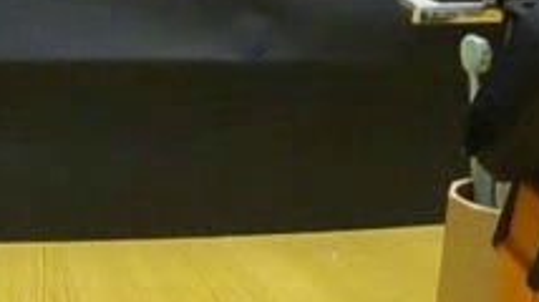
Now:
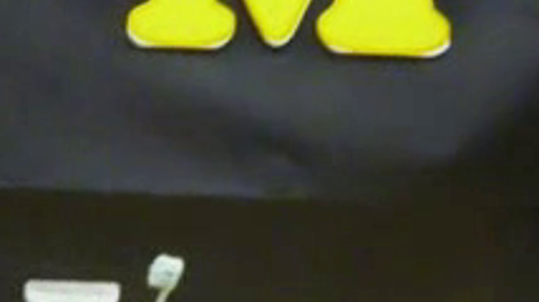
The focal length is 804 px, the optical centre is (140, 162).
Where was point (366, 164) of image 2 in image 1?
[351, 27]
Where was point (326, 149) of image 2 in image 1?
[305, 6]
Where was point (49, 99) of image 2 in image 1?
out of view
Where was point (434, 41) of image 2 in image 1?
out of view
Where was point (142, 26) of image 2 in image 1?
out of view
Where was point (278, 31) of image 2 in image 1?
out of view
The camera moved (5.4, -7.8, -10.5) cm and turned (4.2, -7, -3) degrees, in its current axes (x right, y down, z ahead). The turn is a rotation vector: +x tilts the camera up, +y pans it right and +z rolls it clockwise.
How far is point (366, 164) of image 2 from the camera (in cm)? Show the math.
Same point in image 1: (351, 27)
Lens distortion: too large to triangulate
Depth ≈ 78.2 cm
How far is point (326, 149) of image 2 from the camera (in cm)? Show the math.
Same point in image 1: (305, 6)
Lens distortion: too large to triangulate
Depth ≈ 78.1 cm
